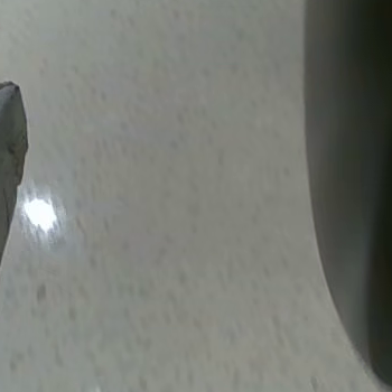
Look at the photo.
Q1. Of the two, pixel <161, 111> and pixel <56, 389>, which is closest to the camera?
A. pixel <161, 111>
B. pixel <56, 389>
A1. B

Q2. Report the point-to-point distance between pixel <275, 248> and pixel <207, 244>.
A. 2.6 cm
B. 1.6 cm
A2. A

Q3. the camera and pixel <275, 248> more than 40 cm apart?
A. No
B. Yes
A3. A

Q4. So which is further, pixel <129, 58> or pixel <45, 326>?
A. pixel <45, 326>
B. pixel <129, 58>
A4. B

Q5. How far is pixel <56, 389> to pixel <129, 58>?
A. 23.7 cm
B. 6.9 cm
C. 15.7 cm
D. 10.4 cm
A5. C

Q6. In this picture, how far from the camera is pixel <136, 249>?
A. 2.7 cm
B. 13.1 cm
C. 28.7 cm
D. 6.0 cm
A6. C

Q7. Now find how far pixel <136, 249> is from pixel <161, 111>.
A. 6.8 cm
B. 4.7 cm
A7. A

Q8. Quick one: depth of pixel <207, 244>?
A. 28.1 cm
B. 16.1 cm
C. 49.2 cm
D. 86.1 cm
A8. A

